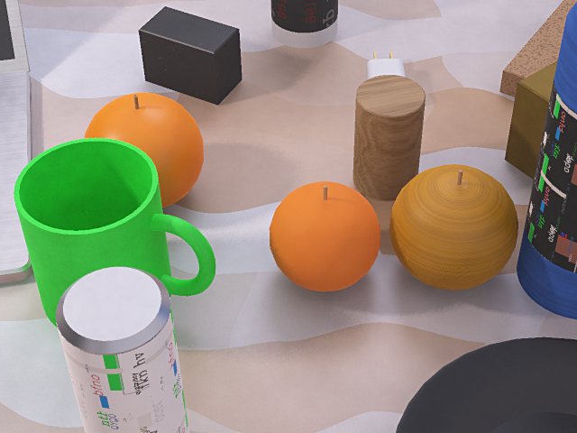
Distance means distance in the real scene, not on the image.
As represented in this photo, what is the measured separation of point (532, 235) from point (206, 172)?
0.239m

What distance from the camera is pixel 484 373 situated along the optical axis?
0.598 meters

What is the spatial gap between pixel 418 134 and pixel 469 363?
0.554 feet

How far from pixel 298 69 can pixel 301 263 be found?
25.1cm

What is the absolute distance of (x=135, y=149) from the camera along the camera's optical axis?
2.057 ft

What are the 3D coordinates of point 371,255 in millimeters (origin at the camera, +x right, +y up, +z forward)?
(51, -24, 638)

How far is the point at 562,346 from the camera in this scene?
23.87 inches

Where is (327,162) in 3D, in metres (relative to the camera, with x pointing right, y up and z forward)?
(0.028, 0.038, 0.754)

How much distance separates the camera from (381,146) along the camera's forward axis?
2.266 feet

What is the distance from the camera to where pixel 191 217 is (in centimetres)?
71.6

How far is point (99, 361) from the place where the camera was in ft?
1.548

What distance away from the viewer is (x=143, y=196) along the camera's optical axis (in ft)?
2.132

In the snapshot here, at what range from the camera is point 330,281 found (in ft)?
2.081

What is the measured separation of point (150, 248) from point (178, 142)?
9.4cm

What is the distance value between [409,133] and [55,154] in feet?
0.744

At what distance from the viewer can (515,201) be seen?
722mm

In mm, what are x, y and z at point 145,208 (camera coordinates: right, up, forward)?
(-80, 4, 592)
